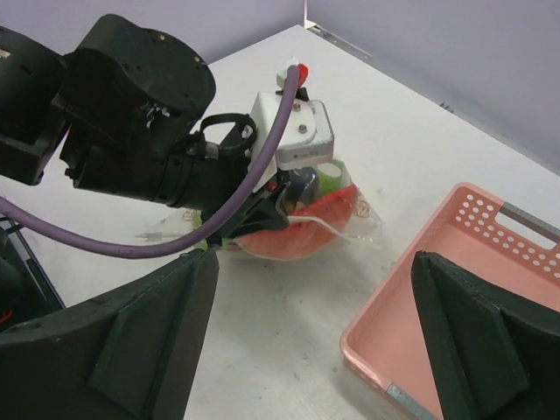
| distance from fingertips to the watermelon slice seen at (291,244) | 277 mm |
